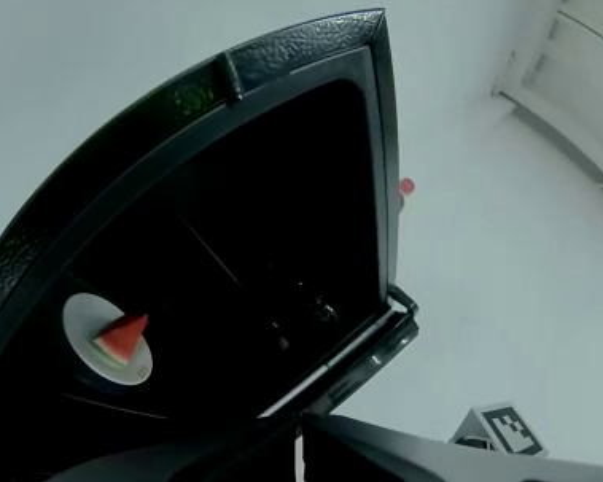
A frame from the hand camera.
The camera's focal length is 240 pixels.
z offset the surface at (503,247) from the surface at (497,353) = 0.12 m.
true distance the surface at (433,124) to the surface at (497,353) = 0.78 m.
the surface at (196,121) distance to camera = 0.10 m.
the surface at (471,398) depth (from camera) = 0.51 m.
